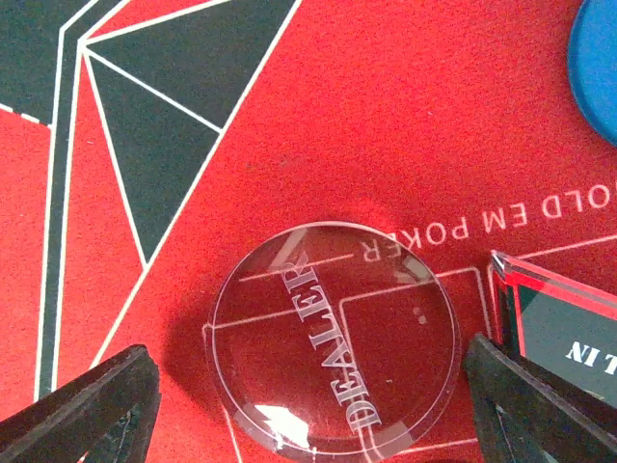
Input: Before approaching the blue disc located at column 598, row 77, how far must I move horizontally and vertically to be lined up? No need to be exact.
Output: 6 cm to the right; 7 cm up
Input: Work out how much the end effector should move sideways and vertically to point at the dark plaque located at column 564, row 328. No need to be exact.
Output: 6 cm to the right; 1 cm up
Input: What's the depth of the blue disc located at column 598, row 77 in this frame? No need to be exact.
Output: 8 cm
